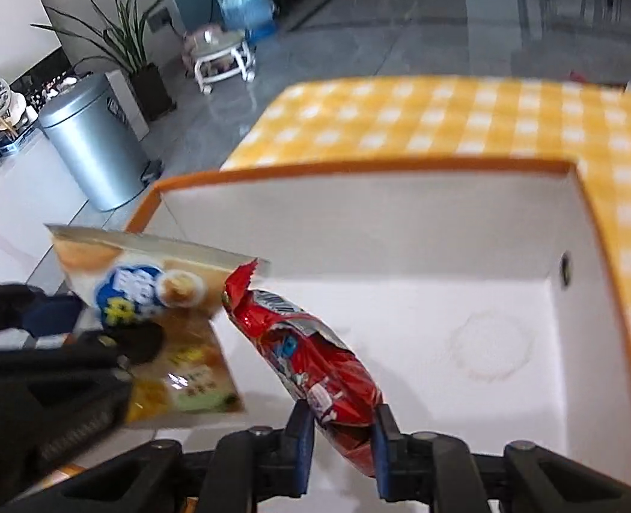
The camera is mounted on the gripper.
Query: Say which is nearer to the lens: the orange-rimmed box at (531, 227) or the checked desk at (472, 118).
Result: The orange-rimmed box.
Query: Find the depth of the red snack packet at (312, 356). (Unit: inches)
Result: Approximately 5.2 in.
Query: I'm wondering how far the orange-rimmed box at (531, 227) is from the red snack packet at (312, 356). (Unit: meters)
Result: Approximately 0.216 m.
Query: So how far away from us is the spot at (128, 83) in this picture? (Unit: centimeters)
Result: Approximately 163.7 cm.
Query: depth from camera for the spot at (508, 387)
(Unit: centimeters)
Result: Approximately 26.8 cm.
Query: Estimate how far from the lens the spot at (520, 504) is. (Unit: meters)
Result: Approximately 0.068 m.
